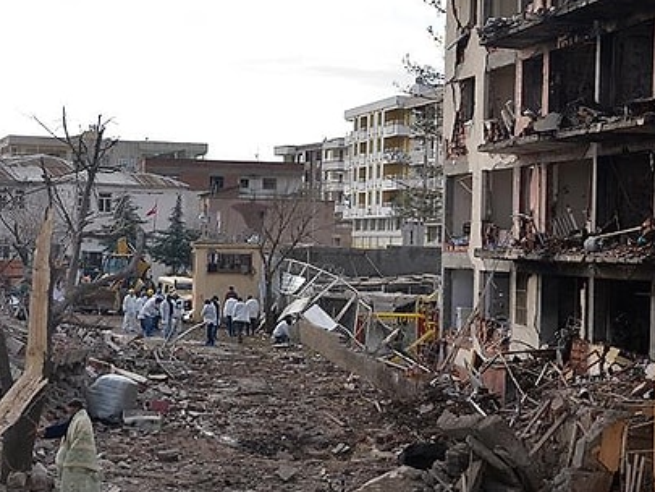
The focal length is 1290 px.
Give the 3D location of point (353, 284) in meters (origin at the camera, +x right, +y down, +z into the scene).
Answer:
(0.88, 1.30, 43.94)

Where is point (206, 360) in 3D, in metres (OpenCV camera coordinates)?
(-3.31, 3.12, 35.24)

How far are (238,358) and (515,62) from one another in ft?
37.8

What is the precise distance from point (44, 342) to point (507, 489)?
7.63 meters

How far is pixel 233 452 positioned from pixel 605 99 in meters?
10.7

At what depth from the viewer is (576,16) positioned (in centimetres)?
2630

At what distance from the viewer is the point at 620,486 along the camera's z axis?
1758 centimetres

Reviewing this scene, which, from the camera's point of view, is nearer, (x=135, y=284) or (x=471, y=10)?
(x=471, y=10)

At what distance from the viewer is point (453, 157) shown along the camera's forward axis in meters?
35.3

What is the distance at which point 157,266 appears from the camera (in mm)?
64223

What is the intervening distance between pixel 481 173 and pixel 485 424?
1608 centimetres

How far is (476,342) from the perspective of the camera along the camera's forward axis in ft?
105

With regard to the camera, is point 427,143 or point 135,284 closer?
point 135,284

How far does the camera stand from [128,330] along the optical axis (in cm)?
3864

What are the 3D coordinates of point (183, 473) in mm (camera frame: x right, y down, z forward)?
(-2343, 3700, 21009)

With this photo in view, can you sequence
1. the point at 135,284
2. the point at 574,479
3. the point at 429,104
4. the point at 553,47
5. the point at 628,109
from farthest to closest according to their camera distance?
the point at 429,104 → the point at 135,284 → the point at 553,47 → the point at 628,109 → the point at 574,479

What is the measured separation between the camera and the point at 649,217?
2394 cm

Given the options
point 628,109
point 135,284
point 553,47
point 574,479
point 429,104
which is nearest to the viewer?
point 574,479

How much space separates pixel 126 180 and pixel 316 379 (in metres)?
41.5

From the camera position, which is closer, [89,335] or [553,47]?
[553,47]

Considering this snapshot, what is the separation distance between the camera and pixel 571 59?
29.0m

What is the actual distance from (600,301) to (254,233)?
1584 inches

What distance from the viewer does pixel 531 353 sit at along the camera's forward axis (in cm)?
2662
